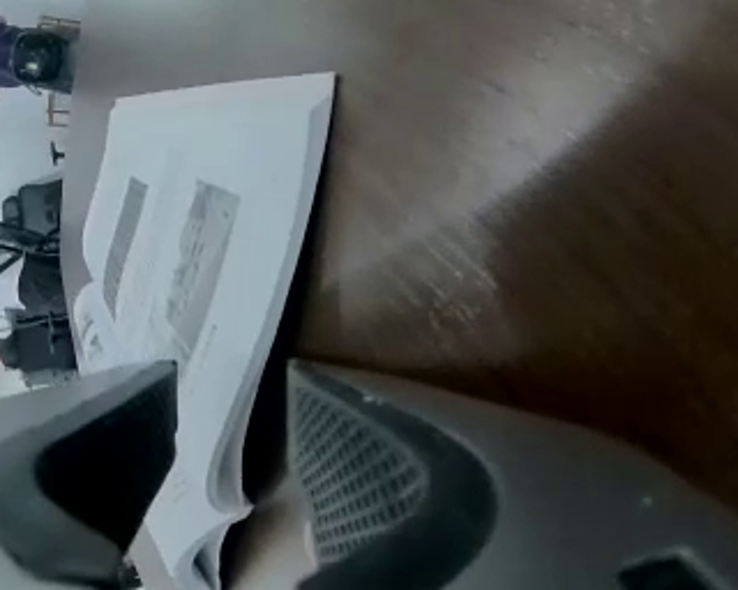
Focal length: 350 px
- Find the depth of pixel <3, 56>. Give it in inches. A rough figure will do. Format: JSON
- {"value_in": 29}
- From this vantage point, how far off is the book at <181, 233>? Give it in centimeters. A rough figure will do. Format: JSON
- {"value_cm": 15}
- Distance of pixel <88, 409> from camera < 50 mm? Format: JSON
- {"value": false}
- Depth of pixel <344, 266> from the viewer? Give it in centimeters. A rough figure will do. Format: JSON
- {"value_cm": 11}
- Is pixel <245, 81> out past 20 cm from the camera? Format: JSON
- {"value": false}
